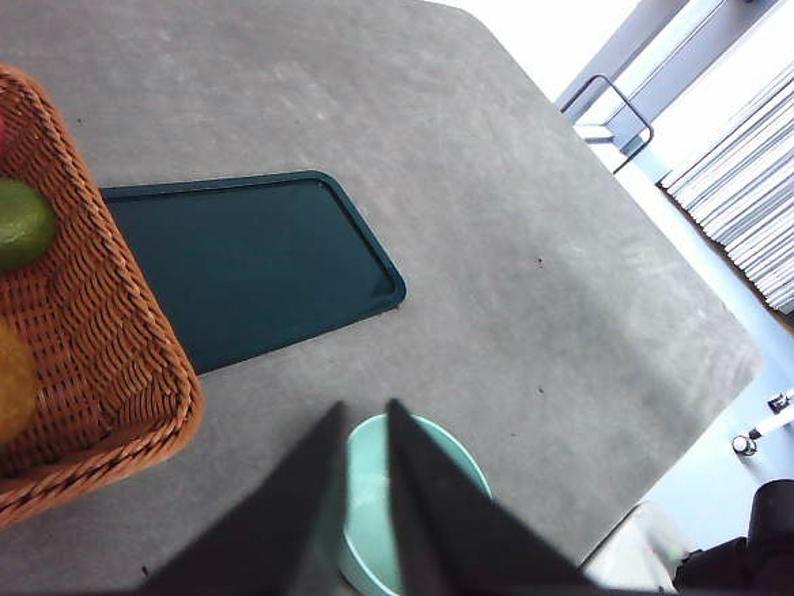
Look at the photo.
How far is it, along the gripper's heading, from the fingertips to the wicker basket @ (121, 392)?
About 8.0 inches along the axis.
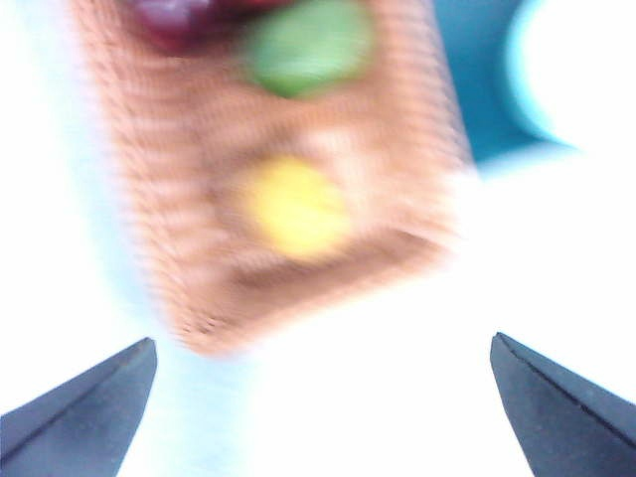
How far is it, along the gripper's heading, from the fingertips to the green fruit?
About 8.0 inches along the axis.
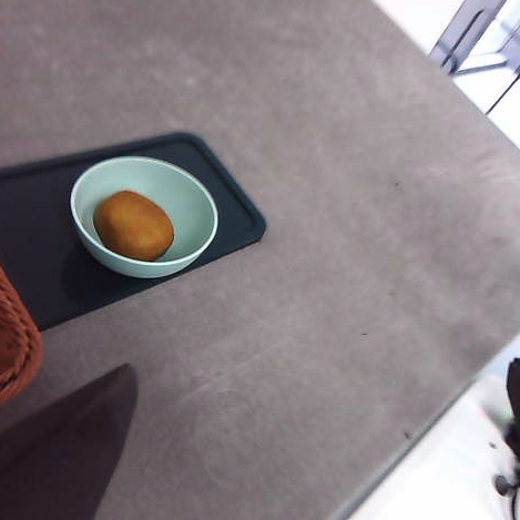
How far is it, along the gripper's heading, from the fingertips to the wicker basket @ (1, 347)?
About 7.4 inches along the axis.
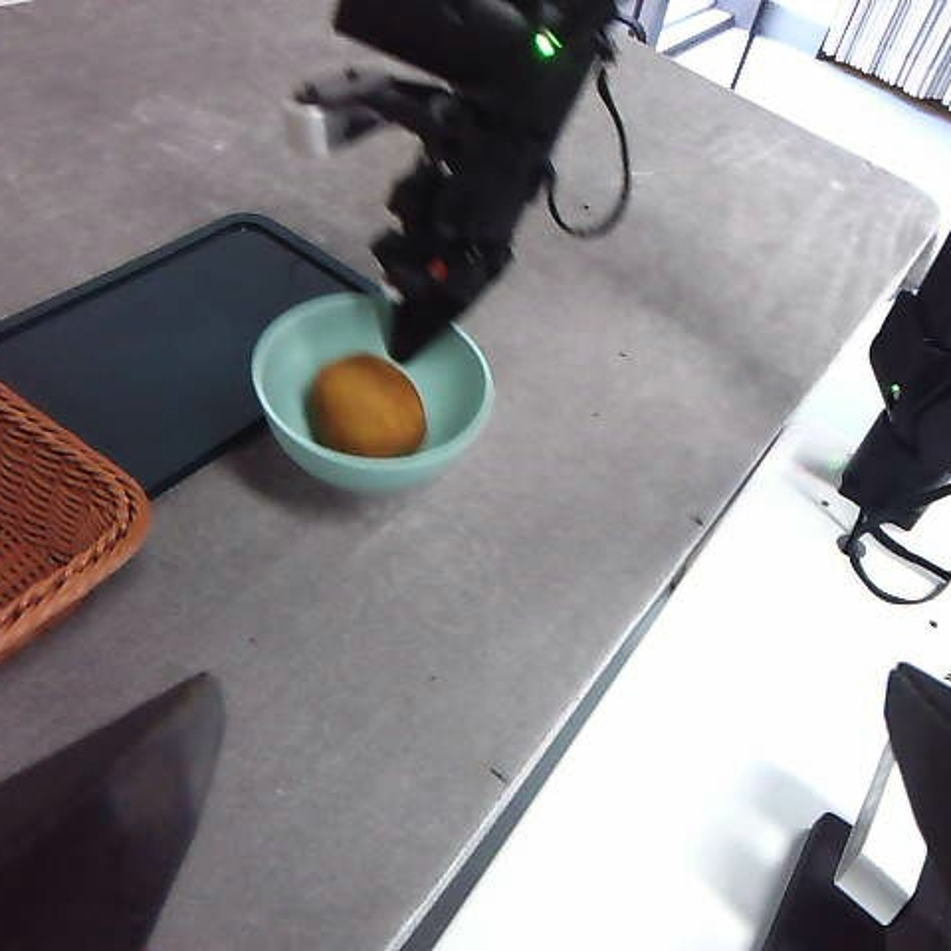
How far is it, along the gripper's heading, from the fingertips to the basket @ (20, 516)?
About 12.1 inches along the axis.
